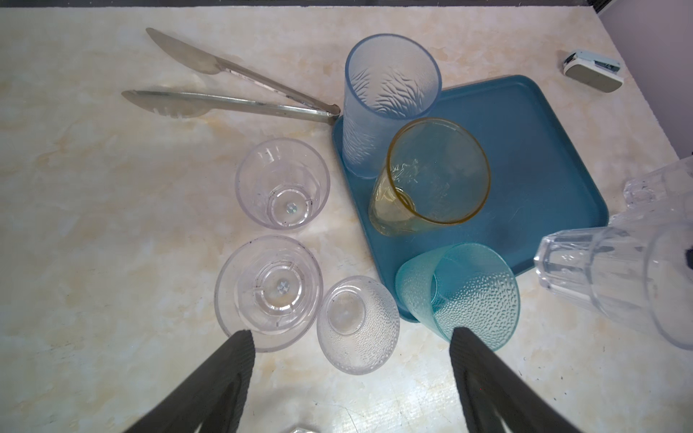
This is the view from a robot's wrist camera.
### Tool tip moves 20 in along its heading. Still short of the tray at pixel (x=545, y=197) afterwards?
no

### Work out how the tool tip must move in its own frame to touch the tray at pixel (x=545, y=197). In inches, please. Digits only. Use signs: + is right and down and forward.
(12, 3, 11)

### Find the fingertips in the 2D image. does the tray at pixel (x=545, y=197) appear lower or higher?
higher

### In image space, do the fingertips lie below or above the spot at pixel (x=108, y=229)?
below

